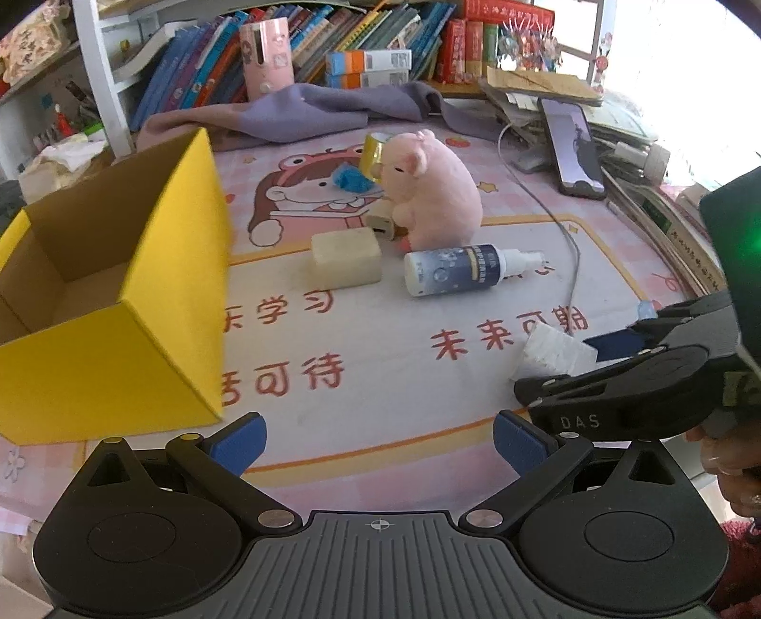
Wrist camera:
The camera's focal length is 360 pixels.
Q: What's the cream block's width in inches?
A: 2.1 inches
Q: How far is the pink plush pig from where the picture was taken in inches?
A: 9.8 inches
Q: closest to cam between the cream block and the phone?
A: the cream block
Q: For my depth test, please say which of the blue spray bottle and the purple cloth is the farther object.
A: the purple cloth
